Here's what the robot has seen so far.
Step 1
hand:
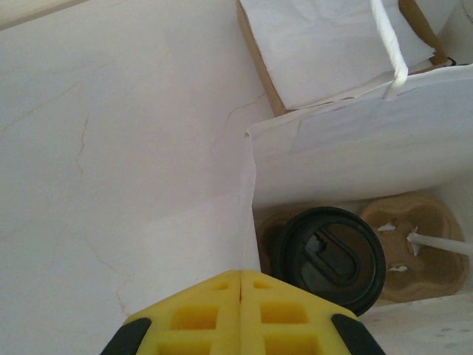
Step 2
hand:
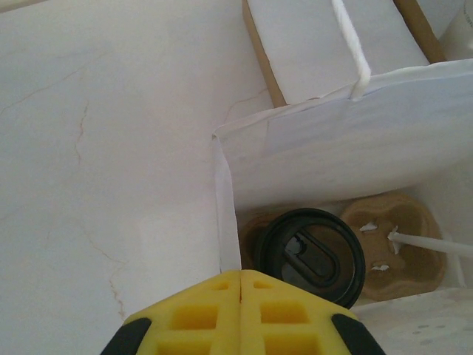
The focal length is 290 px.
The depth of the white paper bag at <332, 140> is 15.9 cm.
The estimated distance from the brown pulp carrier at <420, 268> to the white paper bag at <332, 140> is 21.6 cm.
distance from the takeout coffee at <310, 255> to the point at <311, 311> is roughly 16.0 cm
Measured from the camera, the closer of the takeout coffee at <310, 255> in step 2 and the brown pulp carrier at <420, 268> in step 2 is the takeout coffee.
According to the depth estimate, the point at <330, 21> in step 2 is 39.2 cm from the camera.
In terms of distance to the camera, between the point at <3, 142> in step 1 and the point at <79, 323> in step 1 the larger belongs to the point at <3, 142> in step 1.
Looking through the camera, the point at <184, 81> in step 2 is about 42.4 cm away.
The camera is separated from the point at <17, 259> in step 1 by 36.8 cm.
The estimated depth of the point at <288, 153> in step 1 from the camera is 16.5 cm.
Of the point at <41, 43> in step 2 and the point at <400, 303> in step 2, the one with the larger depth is the point at <41, 43> in step 2.
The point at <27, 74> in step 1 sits 45.2 cm from the camera.
